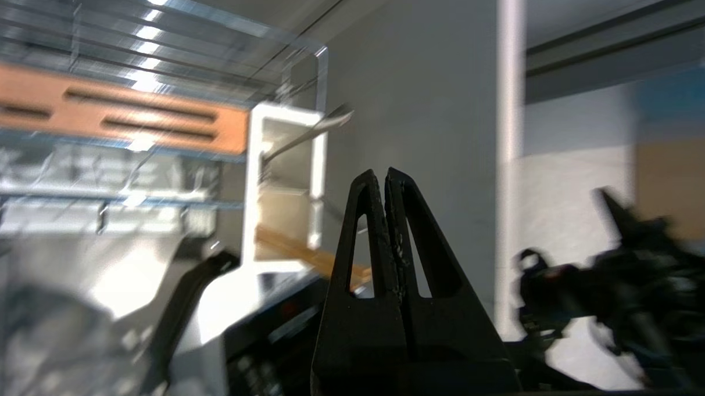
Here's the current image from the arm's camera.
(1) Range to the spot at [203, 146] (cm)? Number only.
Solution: 33.7
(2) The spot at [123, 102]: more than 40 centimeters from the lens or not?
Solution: no
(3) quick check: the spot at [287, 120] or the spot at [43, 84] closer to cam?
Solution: spot at [43, 84]
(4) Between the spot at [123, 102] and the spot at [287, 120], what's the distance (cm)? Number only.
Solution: 14.0
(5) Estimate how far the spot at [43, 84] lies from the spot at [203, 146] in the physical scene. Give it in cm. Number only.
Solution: 12.1
